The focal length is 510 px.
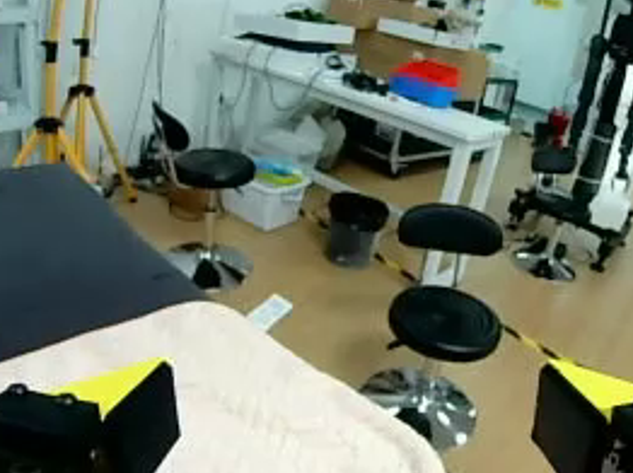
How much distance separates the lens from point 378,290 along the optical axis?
203.6 cm

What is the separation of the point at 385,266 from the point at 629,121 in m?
1.577

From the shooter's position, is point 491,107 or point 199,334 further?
point 491,107

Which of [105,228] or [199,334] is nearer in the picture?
[199,334]

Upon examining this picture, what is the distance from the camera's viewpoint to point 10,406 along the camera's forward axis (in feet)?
0.238

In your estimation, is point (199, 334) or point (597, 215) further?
point (597, 215)

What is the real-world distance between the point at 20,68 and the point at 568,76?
4556mm

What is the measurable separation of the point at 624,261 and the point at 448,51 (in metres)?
1.629

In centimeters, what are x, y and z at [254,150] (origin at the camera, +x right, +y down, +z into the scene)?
(-34.8, -47.6, 281.1)

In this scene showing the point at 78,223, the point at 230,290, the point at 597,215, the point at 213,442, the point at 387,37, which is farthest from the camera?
the point at 387,37

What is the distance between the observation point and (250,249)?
2183 mm

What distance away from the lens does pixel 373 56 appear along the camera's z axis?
2.911 meters

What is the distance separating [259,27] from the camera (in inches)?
94.46

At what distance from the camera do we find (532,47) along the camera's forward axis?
14.716ft

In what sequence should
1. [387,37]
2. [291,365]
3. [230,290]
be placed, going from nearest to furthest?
1. [291,365]
2. [230,290]
3. [387,37]

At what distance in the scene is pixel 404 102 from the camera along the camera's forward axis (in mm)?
1957

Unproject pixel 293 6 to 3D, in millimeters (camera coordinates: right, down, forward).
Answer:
(-155, -1356, 2794)

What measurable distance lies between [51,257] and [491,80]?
11.971 ft

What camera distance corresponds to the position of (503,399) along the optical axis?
1520mm

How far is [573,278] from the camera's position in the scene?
7.564 ft

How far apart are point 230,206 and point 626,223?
217.2 centimetres

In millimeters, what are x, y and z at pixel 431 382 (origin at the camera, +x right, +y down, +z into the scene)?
(339, 446, 1471)

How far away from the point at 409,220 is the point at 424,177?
1.954 metres
